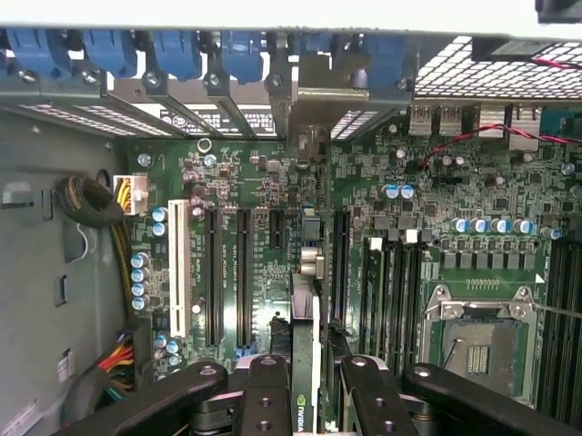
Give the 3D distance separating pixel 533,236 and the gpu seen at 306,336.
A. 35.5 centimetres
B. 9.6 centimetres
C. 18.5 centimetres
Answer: C
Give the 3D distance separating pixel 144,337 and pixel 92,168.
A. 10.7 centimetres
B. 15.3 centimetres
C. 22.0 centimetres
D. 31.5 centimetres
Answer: A
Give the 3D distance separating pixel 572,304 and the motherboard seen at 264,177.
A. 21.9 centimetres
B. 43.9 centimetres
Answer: A
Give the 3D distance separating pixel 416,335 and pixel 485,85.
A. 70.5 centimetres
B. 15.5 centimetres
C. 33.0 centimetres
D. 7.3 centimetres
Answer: B
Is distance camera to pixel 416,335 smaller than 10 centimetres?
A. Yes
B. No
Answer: B
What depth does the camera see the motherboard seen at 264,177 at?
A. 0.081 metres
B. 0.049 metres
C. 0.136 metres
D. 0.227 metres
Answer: D
